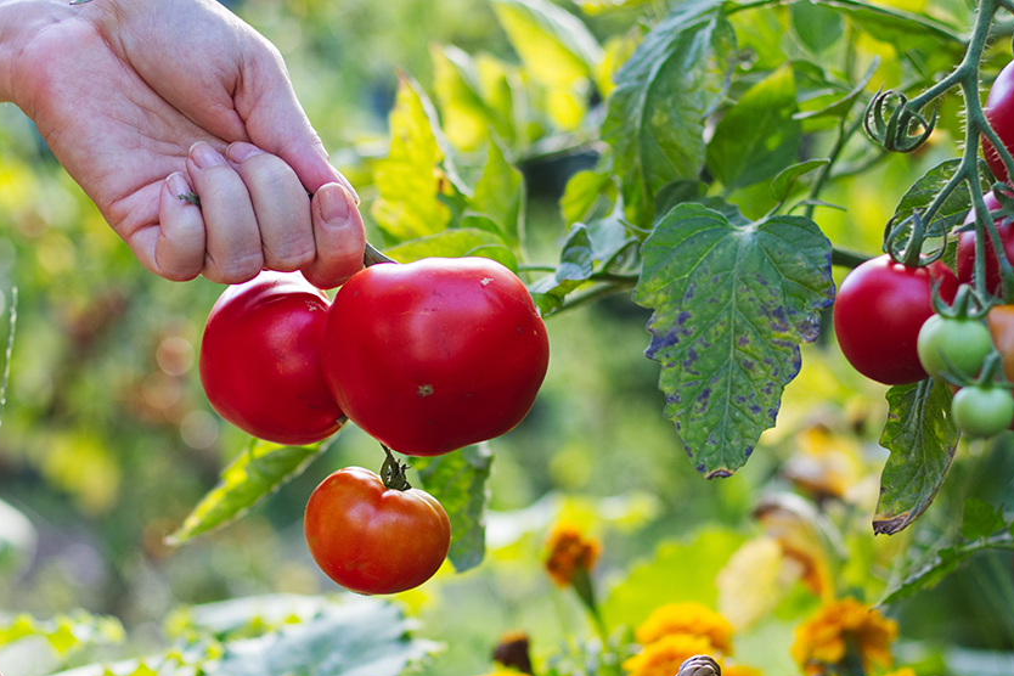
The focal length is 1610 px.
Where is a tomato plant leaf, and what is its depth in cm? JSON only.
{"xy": [728, 322], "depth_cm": 58.7}
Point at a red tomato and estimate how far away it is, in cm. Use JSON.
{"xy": [434, 353], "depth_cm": 56.2}
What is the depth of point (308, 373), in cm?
60.7
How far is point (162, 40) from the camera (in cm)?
67.2
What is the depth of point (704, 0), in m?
0.71
